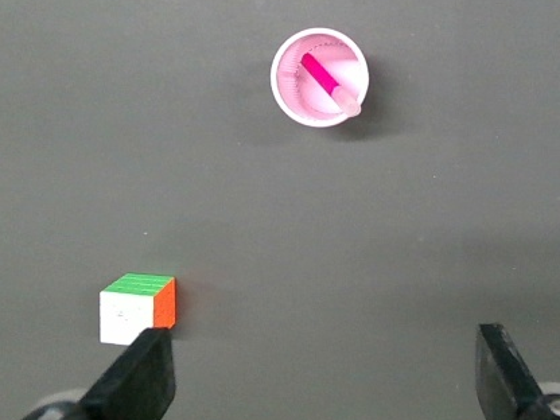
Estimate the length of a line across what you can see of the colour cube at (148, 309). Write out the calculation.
Actual size ~ 8.3 cm
Endpoints: (100, 309), (177, 309)
Size in the image = 177 - 100 = 77 px
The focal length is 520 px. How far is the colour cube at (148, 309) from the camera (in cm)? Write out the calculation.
Depth = focal length * actual size / size in the image = 520 * 8.3 / 77 = 56.1 cm
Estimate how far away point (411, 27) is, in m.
0.556
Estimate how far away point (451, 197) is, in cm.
57.9
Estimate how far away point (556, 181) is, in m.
0.569
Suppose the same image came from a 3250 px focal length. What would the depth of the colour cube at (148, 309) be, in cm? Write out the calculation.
Depth = focal length * actual size / size in the image = 3250 * 8.3 / 77 = 350.3 cm
